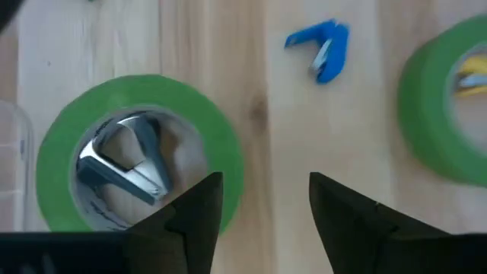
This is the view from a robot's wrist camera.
Operator: Tell me how much farther the gripper must advance to line up with the blue claw-shaped stapler remover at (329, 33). [millimetres] A rough figure will do.
Robot: The blue claw-shaped stapler remover: 86 mm.
Operator: Which way to the blue claw-shaped stapler remover from the tool tip, left or right?
Robot: Right, no doubt.
Operator: In the end effector frame, what up/down move lines me up with the blue claw-shaped stapler remover, in millimetres? A rough figure will do.
Robot: Go 66 mm up.
